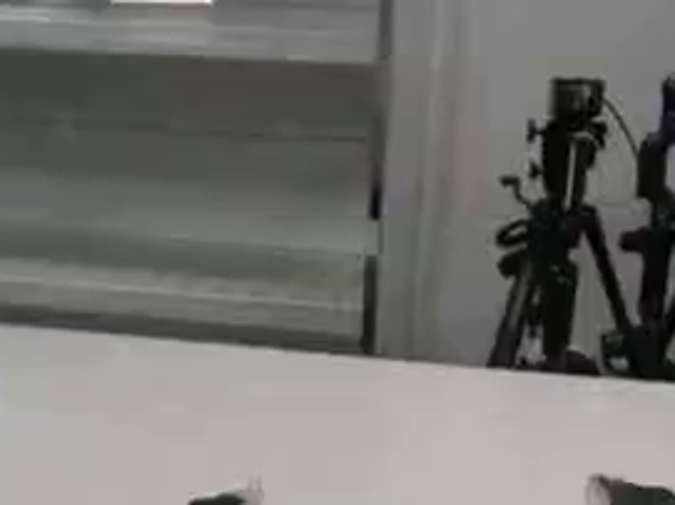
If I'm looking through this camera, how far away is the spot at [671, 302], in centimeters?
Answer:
Depth: 120.7 centimeters.
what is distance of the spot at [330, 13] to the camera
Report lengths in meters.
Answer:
Maybe 1.483 meters.
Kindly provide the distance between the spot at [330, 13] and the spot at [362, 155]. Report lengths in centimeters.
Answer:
The distance is about 25.0 centimeters.
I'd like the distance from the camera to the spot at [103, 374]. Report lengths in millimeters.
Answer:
The camera is 640 millimeters from the spot at [103, 374].
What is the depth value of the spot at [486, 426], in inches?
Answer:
I'd estimate 21.8 inches.
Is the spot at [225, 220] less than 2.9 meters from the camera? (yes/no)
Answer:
yes
